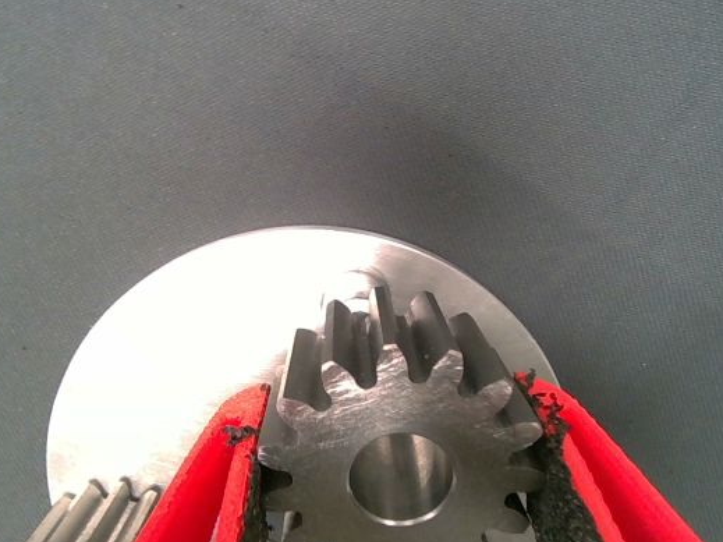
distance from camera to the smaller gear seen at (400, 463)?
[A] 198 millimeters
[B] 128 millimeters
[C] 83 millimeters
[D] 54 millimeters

C

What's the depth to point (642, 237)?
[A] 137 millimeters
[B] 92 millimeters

A

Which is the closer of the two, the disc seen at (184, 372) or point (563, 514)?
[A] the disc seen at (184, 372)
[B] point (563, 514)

B

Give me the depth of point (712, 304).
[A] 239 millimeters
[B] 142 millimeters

B

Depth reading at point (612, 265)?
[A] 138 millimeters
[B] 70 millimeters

A

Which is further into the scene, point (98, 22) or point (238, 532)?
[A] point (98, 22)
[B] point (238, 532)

A

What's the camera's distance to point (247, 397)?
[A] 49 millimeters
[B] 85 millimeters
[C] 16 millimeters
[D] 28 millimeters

B

